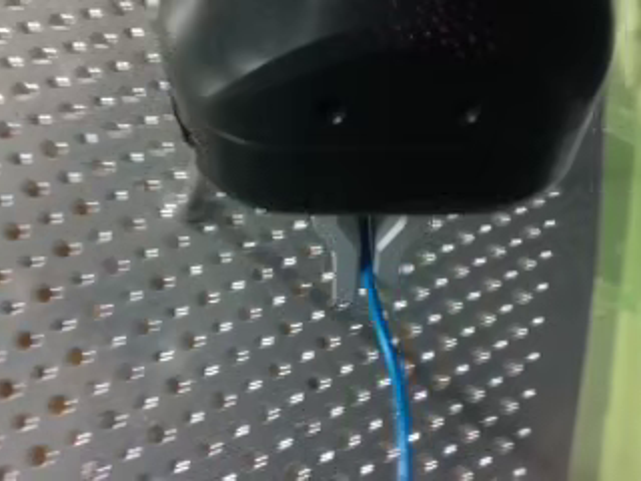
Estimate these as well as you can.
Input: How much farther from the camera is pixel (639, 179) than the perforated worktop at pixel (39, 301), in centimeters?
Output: 14.2 cm
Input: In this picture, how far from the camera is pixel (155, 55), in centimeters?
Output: 29.3 cm
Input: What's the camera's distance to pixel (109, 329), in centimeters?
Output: 25.0 cm
